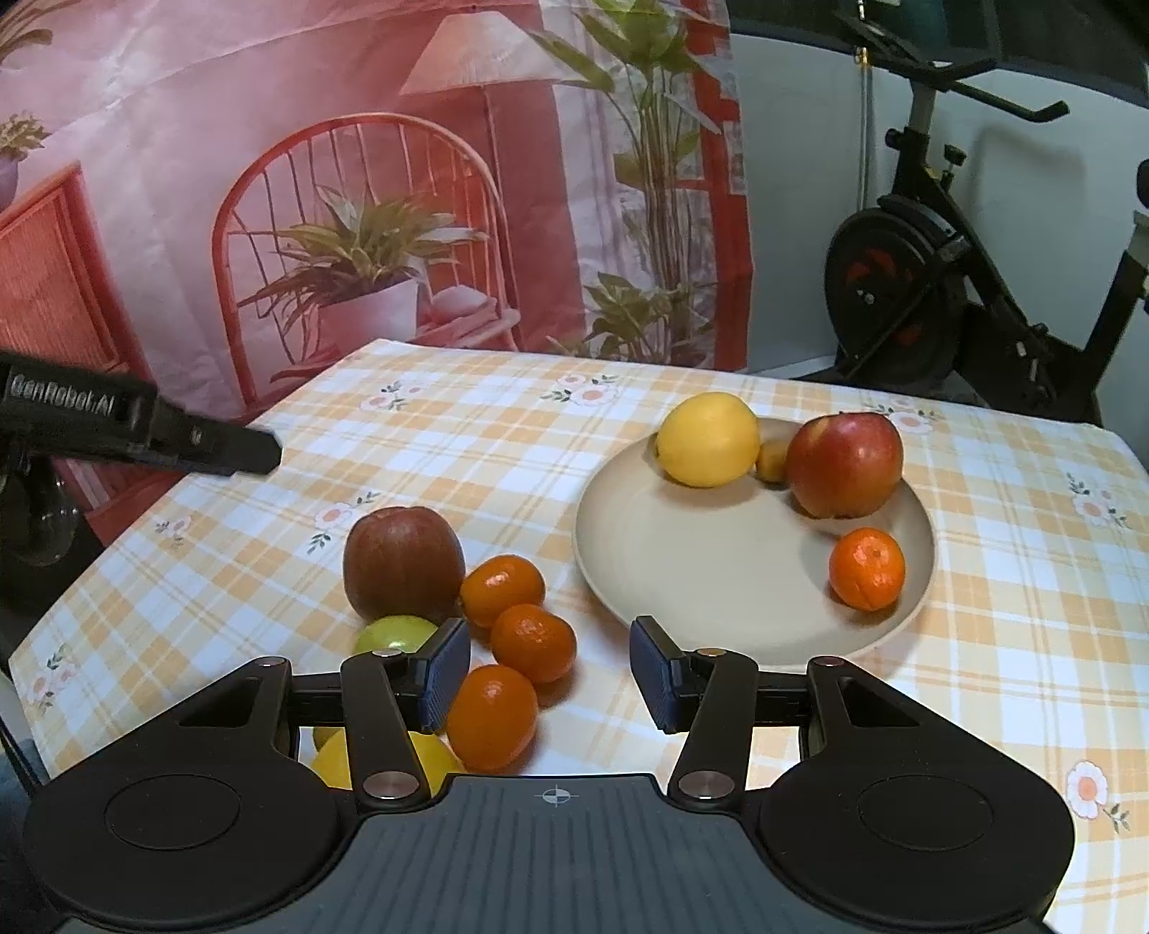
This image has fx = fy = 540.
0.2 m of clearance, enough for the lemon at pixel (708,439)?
Yes

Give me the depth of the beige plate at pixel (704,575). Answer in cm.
~26.6 cm

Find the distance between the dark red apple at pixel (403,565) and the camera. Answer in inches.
~9.4 in

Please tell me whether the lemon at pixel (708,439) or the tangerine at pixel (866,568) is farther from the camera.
The lemon

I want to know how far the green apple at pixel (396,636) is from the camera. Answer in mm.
~213 mm

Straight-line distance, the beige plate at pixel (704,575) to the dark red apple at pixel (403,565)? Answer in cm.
~14.9 cm

